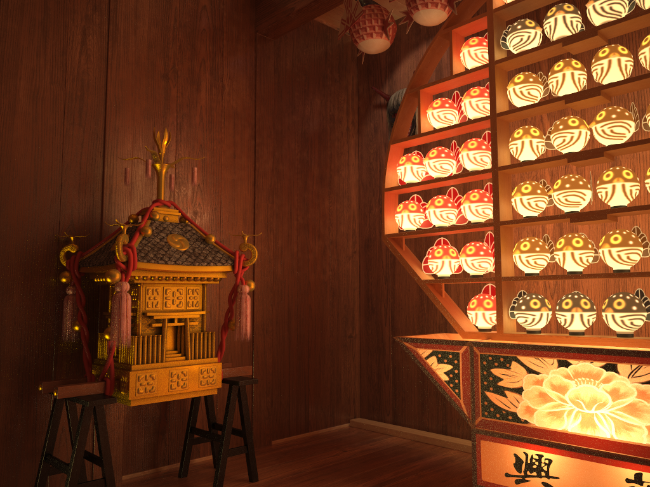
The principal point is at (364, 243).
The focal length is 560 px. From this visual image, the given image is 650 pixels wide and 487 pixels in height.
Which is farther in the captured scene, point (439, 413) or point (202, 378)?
point (439, 413)

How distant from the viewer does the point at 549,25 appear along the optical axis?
2.12 meters

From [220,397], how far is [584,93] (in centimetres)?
218

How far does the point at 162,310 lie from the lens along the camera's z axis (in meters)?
2.20

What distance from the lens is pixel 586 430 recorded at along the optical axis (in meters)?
1.81

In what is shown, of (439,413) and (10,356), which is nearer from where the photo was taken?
(10,356)

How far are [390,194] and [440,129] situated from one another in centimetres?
41

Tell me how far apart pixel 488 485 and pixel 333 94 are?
248cm

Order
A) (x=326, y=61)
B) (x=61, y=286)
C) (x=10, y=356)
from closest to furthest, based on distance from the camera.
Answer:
(x=10, y=356), (x=61, y=286), (x=326, y=61)

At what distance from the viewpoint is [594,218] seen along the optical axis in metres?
1.96

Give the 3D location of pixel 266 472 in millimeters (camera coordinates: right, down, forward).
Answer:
(-444, 1043, 2557)

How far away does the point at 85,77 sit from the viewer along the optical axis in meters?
2.48

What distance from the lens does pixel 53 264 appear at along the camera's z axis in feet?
7.66

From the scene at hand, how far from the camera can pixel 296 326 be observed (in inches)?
127

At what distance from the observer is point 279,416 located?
3098 millimetres

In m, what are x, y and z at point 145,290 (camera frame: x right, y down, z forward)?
(-0.84, 0.18, 2.15)

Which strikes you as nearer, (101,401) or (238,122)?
(101,401)

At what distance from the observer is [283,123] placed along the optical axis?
3.27m

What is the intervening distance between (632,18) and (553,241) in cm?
111

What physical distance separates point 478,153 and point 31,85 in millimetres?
1874

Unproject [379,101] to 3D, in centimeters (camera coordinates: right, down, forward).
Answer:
(10, -92, 360)

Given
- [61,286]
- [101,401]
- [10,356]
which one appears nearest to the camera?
[101,401]

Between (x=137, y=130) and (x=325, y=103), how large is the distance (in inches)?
49.5
